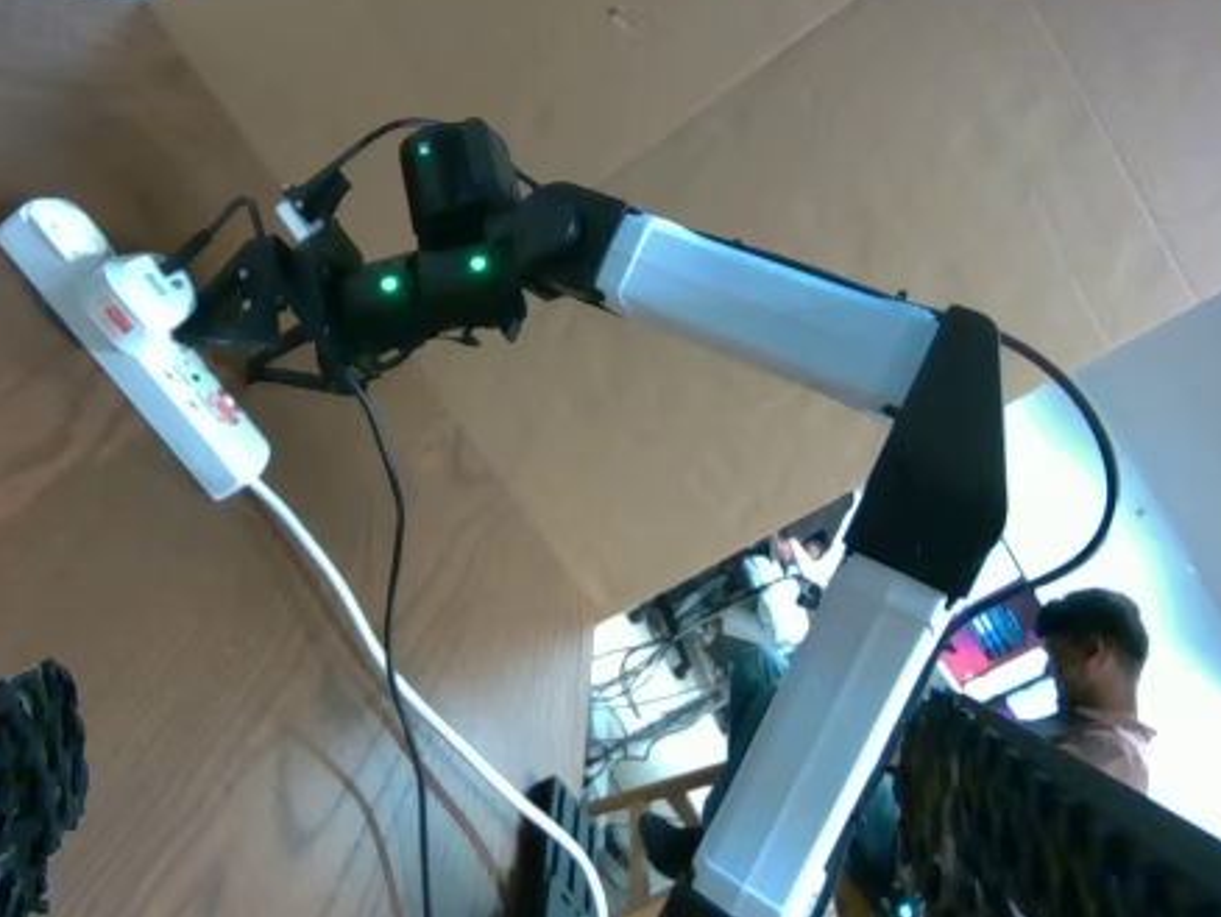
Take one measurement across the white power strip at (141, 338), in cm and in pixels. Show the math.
True size ≈ 20.7 cm
Edge pixels: (28, 204), (258, 477)
Apparent size = √((258 − 28)² + (477 − 204)²) = 357 px
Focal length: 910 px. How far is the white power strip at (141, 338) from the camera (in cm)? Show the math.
Depth = focal length × true size / apparent size = 910 × 20.7 / 357 = 52.8 cm
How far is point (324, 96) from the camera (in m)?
0.908
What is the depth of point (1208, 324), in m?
3.173
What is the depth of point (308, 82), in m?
0.907
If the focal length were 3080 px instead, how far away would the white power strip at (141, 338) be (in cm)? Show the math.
Depth = focal length × true size / apparent size = 3080 × 20.7 / 357 = 178.6 cm
